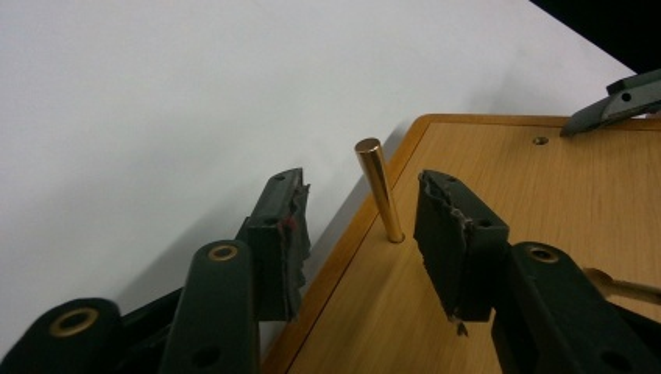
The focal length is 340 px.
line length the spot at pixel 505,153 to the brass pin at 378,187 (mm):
82
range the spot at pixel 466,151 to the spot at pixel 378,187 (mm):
77
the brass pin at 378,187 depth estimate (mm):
103
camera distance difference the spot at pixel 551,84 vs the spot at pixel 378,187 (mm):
191
